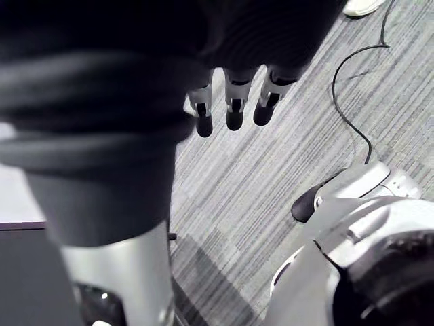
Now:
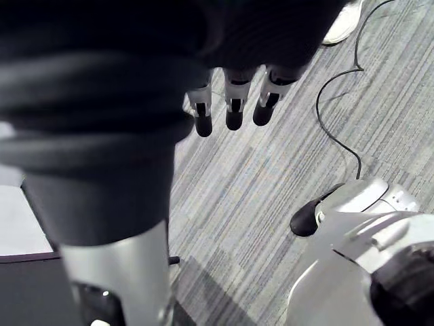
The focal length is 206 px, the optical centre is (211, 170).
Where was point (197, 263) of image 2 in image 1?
[194, 241]
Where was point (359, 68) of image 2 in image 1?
[385, 45]
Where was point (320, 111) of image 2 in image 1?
[336, 92]
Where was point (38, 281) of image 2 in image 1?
[29, 252]
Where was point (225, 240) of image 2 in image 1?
[223, 221]
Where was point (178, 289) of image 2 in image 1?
[173, 264]
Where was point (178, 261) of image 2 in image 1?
[174, 238]
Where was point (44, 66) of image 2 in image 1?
on the gripper
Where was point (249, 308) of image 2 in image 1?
[243, 288]
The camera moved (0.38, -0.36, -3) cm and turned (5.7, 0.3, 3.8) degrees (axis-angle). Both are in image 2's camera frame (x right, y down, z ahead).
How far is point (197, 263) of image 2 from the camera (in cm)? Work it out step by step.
Match in image 1: (194, 241)
Lens distortion: small
With the camera's turn undone = (194, 241) rotated by (-5.7, -0.3, -3.8) degrees = (198, 266)
Shift in y = 266 - 263 = 3 px, too small to triangulate
Depth by eye ≈ 74.0 cm
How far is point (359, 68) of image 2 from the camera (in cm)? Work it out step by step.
Match in image 1: (385, 45)
Lens distortion: small
With the camera's turn undone = (385, 45) rotated by (-5.7, -0.3, -3.8) degrees = (366, 62)
Shift in x = 366 - 359 = 7 px, too small to triangulate
Depth by eye ≈ 61.9 cm
